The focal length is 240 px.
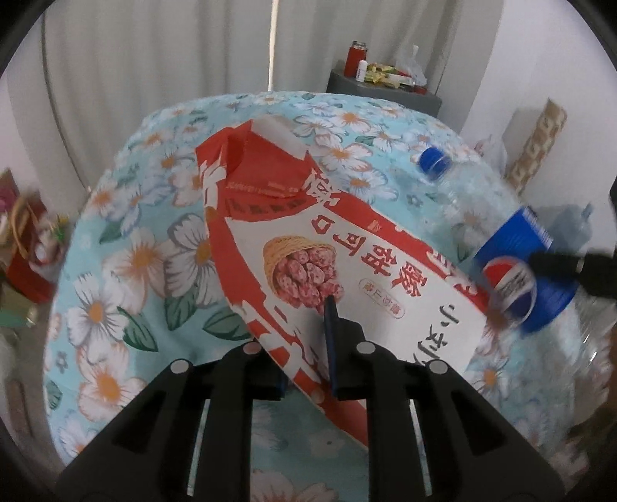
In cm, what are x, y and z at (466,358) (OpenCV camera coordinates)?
(10.5, 7.6, 12.1)

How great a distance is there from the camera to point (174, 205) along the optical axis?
0.170 m

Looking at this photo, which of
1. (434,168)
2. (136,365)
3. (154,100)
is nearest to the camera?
(136,365)

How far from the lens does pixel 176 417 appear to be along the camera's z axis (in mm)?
44

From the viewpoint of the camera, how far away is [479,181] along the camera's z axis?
10.83 inches

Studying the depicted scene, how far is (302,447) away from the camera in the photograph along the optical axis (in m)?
0.087

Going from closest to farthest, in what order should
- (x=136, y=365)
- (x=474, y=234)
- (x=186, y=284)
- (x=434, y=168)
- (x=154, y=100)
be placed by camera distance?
(x=136, y=365)
(x=186, y=284)
(x=474, y=234)
(x=434, y=168)
(x=154, y=100)

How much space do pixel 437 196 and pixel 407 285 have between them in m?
0.126

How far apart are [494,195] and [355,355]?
33.5 centimetres

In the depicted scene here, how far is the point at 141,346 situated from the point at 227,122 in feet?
0.914

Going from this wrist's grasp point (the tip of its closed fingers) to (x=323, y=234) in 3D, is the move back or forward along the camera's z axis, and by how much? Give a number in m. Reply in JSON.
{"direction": "forward", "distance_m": 0.033}

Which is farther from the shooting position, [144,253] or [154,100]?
[154,100]

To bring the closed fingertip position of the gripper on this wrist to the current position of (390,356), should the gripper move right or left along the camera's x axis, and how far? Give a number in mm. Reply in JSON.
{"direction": "right", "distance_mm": 29}

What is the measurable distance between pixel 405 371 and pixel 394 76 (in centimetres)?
121.0

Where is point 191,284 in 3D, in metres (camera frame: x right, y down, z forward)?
(-0.074, 0.024, 0.133)

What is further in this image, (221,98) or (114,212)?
(221,98)

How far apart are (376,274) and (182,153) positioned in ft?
0.745

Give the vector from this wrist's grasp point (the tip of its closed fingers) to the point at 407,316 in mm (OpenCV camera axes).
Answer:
(61, 9, 3)

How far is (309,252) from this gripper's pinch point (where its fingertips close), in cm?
3.6

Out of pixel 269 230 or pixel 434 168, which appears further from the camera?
pixel 434 168

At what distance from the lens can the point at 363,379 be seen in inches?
2.67

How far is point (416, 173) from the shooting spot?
0.241 metres

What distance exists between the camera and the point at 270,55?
0.730 meters

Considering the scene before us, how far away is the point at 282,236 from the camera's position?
0.146m

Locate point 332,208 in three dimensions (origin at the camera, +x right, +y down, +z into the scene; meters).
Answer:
(0.017, -0.029, 0.182)

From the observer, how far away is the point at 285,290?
12.6 cm

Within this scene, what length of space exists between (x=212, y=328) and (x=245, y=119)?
26.7 cm
